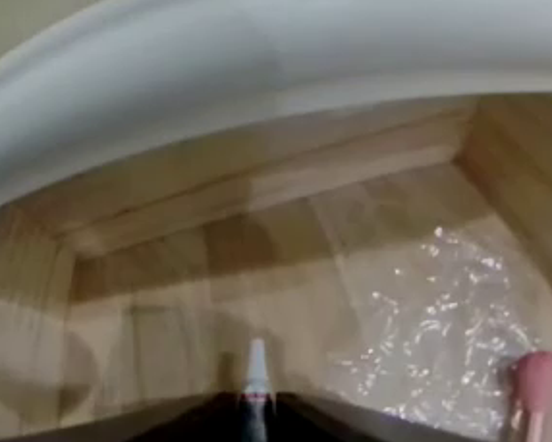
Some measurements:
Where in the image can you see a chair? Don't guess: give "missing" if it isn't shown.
missing
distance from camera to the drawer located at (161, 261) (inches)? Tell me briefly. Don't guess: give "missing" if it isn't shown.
Close to 7.1 in.
